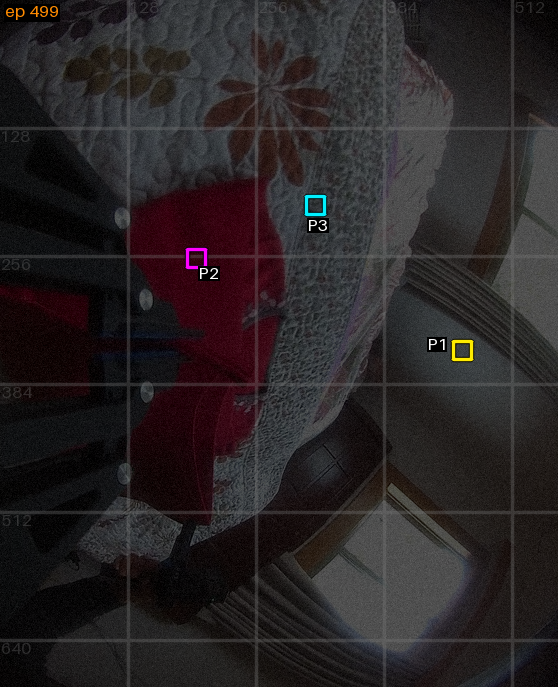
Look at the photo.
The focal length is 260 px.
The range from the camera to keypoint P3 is 0.30 metres.
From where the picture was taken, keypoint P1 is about 1.48 metres away.
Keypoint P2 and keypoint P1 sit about 1.91 metres from each other.
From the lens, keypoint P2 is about 0.25 metres away.
